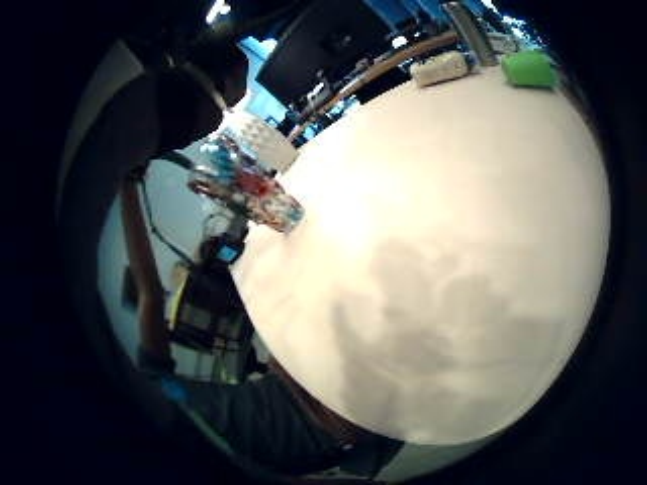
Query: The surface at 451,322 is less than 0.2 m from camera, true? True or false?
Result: True.
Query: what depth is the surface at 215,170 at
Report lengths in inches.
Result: About 8 in.
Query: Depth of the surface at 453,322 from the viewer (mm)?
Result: About 78 mm.
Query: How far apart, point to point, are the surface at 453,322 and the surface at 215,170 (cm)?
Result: About 34 cm.
